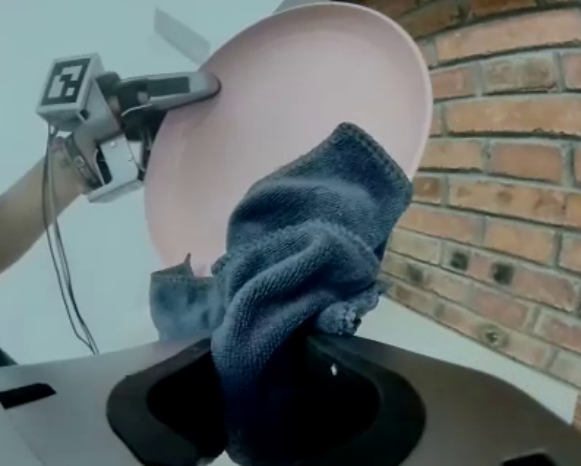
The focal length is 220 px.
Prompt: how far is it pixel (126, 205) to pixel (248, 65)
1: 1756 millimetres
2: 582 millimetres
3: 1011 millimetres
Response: 2: 582 millimetres

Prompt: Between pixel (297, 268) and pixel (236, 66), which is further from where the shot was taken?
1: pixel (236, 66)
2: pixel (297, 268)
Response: 1: pixel (236, 66)

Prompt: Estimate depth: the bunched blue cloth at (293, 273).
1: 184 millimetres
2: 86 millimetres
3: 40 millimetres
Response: 2: 86 millimetres

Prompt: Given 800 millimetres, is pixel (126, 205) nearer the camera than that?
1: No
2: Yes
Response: 2: Yes

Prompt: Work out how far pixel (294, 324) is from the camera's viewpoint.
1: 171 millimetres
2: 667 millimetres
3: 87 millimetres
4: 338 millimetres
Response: 3: 87 millimetres

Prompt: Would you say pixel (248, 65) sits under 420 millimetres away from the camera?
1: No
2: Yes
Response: 2: Yes

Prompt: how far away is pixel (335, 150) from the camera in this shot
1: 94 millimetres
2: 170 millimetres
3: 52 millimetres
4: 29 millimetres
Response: 1: 94 millimetres

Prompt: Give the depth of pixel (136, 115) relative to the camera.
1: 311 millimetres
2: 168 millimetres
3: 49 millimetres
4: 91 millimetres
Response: 2: 168 millimetres

